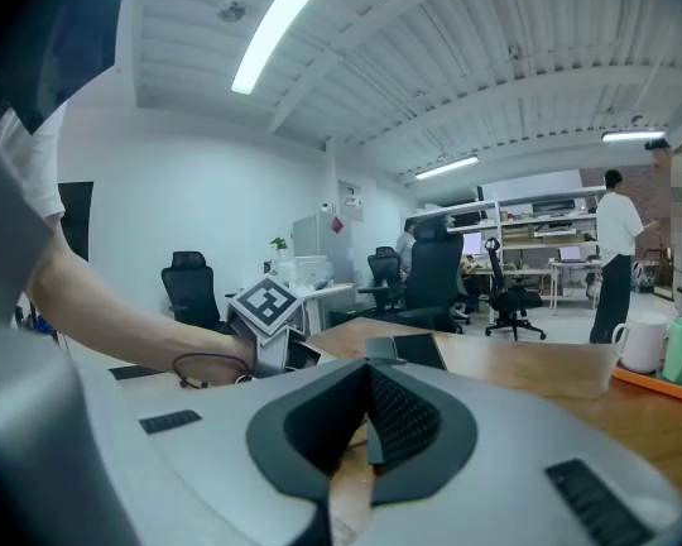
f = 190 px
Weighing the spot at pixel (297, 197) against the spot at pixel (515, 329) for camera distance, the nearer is the spot at pixel (515, 329).
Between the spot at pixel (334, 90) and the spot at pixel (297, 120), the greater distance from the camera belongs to the spot at pixel (297, 120).
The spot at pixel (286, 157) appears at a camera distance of 2.29 metres.
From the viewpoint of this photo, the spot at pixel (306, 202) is 2.48 metres away.
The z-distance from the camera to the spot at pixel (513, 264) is 2.32 metres.
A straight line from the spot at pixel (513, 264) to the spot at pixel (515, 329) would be 1.52 metres long.
